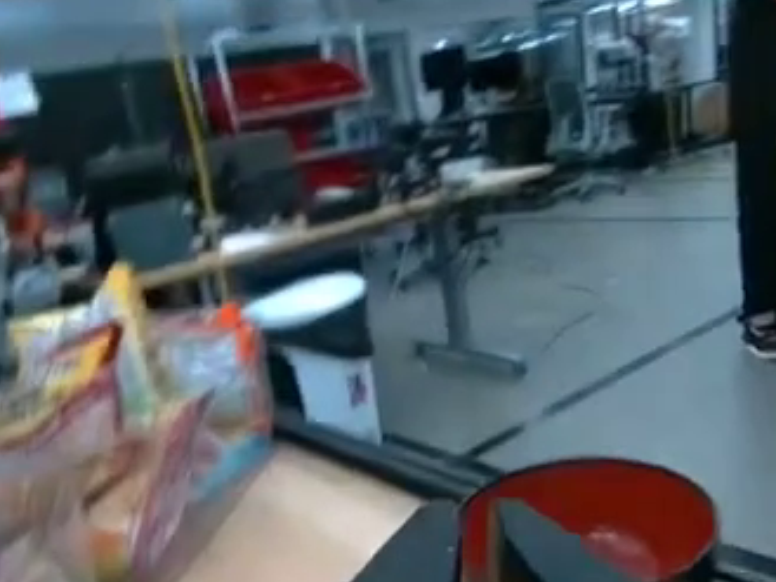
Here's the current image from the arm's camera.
- State the lateral offset of the red bowl at pixel (593, 517) with respect to the gripper tips. In millimetres, please.
= right by 86
- How far in the gripper's pointing direction does the red bowl at pixel (593, 517) lie beyond the fingertips, in millimetres? Leave out the unit.
= 237
